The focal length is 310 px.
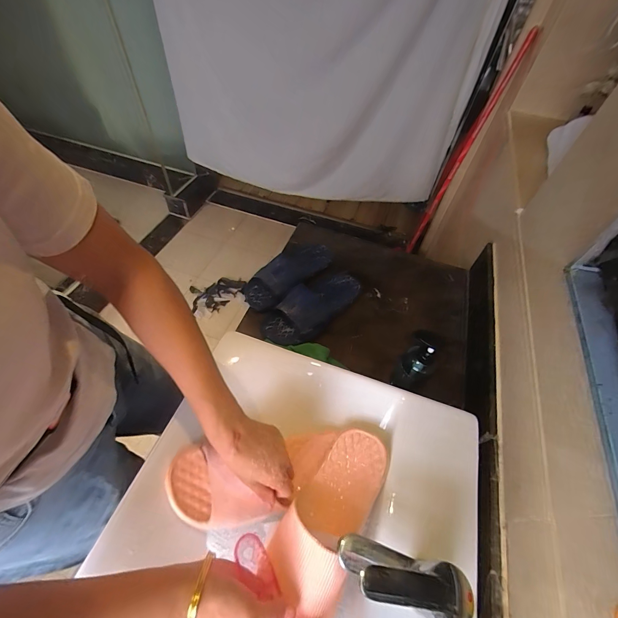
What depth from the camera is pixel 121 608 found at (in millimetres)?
266

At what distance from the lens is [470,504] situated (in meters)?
0.402

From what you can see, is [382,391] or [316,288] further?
[316,288]

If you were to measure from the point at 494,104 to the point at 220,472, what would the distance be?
1.579 m

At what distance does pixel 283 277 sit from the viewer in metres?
0.726

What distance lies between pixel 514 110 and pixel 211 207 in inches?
68.04

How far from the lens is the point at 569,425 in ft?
1.203

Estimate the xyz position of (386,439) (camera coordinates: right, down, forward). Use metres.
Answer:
(0.115, 0.193, 0.457)

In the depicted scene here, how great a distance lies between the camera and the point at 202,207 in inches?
82.78

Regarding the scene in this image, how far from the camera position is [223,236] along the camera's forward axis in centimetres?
194.6

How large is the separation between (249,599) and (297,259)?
681mm

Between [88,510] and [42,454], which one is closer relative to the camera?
[42,454]

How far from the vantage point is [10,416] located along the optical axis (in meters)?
0.223

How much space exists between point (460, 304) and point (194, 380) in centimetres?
71.3

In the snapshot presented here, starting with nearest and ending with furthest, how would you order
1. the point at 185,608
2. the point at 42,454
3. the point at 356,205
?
the point at 185,608 < the point at 42,454 < the point at 356,205

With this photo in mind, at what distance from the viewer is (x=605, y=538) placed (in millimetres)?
288

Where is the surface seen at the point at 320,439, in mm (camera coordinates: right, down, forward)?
(17, 198, 471)

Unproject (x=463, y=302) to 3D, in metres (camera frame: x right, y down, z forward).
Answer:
(0.407, -0.017, 0.815)

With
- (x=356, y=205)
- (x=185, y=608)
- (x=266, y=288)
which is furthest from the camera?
(x=356, y=205)

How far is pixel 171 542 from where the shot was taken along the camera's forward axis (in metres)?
0.392

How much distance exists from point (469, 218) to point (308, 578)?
1.773 m

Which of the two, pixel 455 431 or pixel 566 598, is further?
pixel 455 431

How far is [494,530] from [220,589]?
0.365 meters
